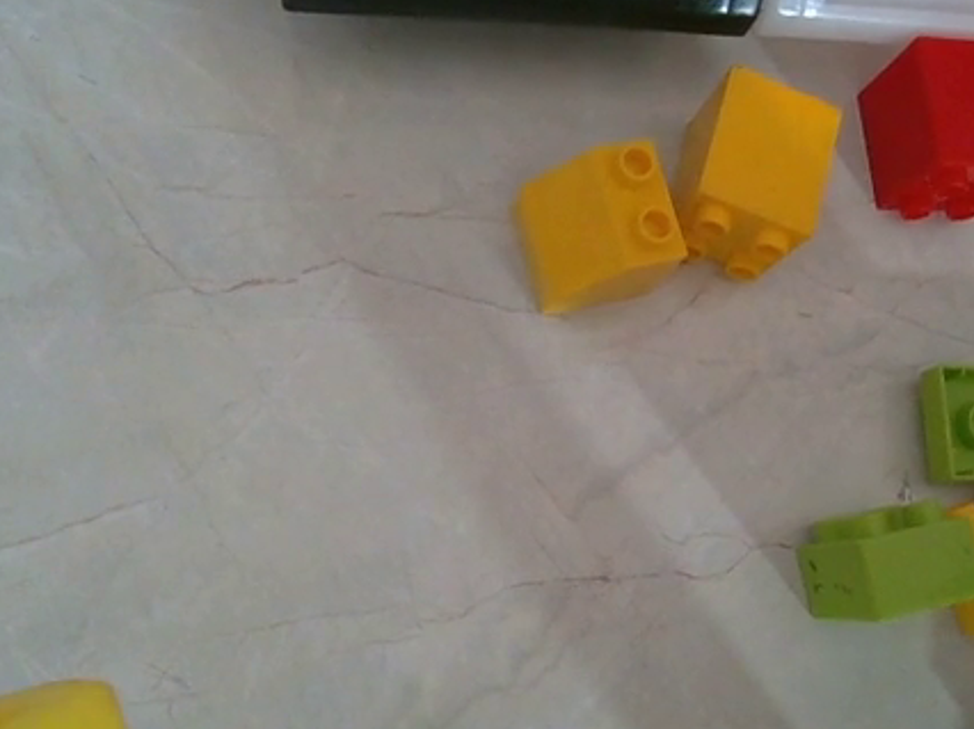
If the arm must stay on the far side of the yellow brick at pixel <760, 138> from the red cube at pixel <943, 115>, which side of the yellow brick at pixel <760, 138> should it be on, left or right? left
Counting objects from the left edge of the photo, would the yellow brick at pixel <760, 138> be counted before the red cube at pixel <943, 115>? yes
